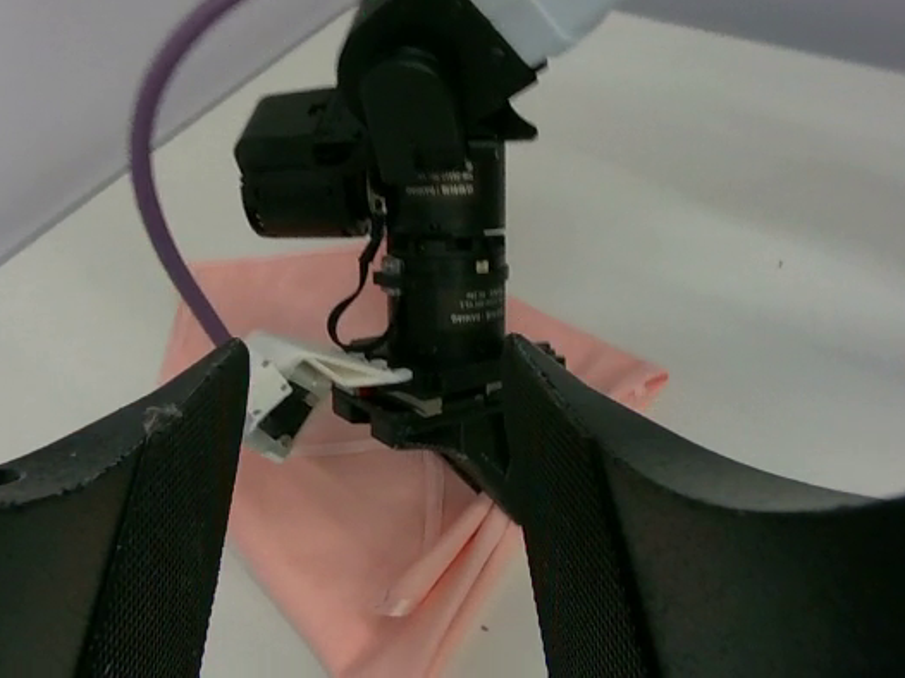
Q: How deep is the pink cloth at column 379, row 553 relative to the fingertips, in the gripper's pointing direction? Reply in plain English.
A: The fingertips would draw even with the pink cloth at column 379, row 553 after a forward move of 0.03 m.
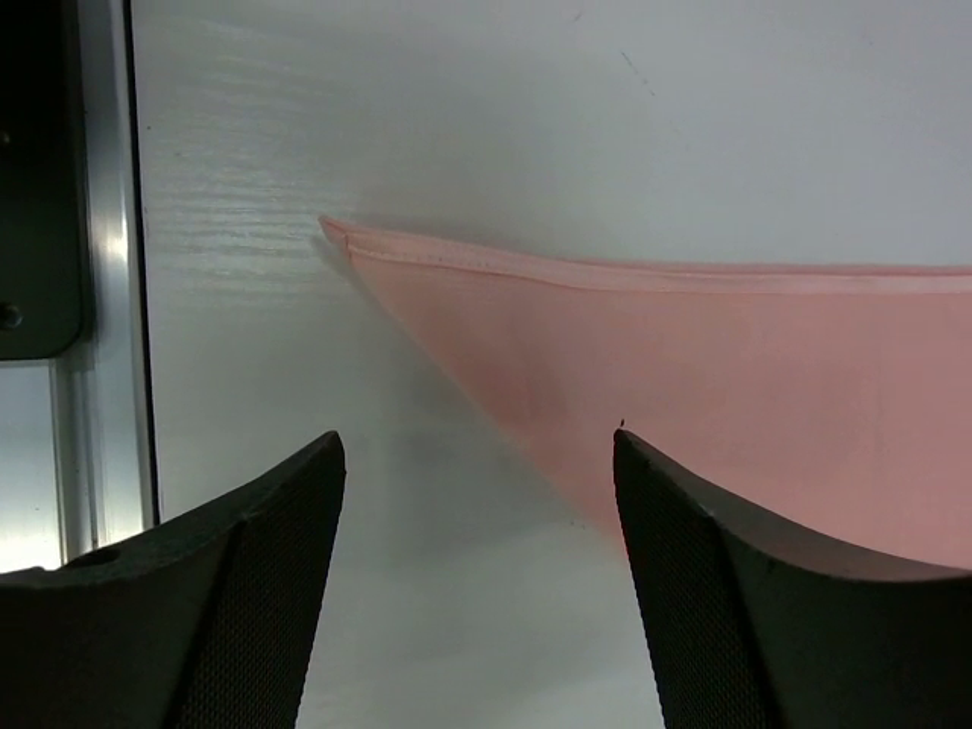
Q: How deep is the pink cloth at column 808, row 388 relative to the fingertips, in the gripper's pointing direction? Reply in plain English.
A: The fingertips would draw even with the pink cloth at column 808, row 388 after a forward move of 0.07 m.
